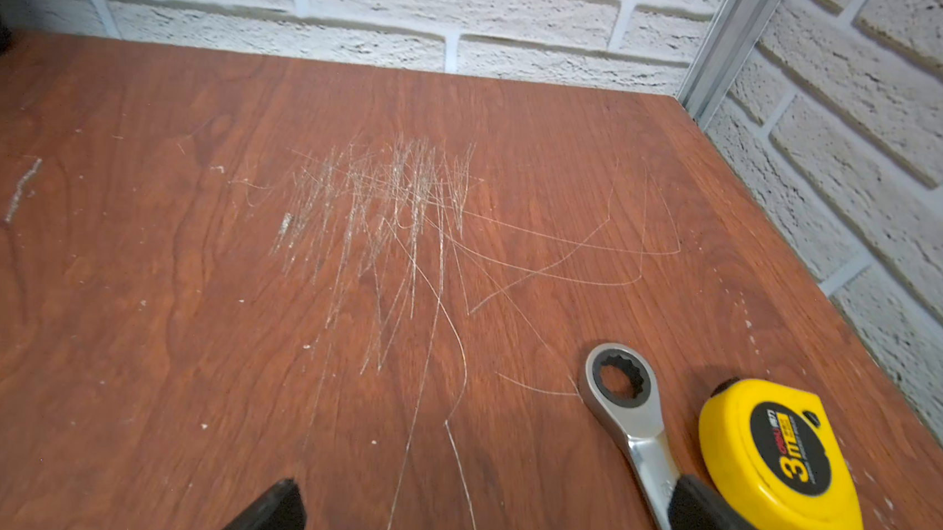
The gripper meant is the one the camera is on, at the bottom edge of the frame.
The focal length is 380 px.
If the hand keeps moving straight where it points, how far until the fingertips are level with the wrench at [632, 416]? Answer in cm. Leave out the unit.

6.3

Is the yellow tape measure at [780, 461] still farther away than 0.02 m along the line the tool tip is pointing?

yes

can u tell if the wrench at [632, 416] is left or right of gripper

right

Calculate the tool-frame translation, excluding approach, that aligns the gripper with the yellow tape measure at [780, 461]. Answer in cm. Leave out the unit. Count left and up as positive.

[-11.9, -4.1]

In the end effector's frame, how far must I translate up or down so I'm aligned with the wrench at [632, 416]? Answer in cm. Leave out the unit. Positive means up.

-3.4

